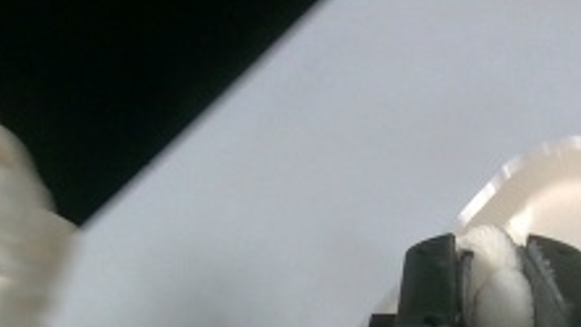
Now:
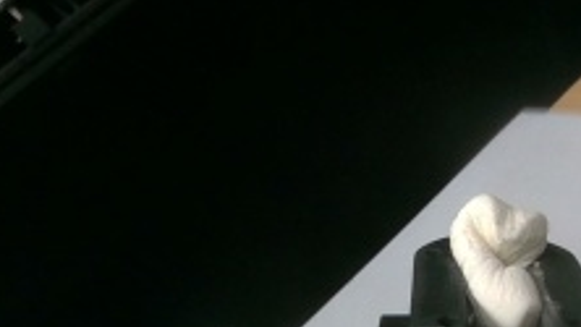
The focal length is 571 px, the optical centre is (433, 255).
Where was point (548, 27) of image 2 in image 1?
out of view
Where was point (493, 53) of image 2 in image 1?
out of view
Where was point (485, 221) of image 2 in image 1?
moved
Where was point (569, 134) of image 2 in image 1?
out of view
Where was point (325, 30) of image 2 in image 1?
out of view
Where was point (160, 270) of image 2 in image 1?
out of view
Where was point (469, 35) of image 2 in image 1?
out of view
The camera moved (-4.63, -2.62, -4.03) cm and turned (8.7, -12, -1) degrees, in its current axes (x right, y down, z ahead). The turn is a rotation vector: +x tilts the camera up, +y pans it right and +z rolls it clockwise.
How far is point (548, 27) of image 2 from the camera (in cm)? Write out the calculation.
In image 1: out of view, so can't triangulate
Depth by eye ≈ 120.5 cm
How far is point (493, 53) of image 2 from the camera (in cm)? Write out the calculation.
In image 1: out of view, so can't triangulate
Depth by eye ≈ 115.8 cm
